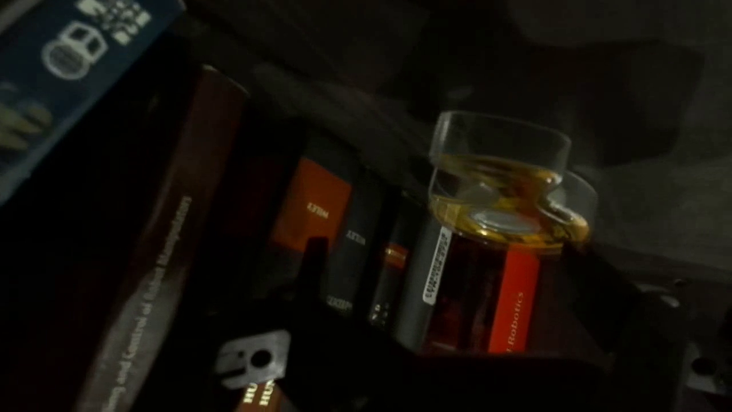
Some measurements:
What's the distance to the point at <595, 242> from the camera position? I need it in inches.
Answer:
8.3
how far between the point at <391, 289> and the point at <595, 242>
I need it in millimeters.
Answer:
105
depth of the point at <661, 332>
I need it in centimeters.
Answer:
9.4
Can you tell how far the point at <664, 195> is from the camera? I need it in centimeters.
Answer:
14.7
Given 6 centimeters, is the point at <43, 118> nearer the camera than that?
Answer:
no
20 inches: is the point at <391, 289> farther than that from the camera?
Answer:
no
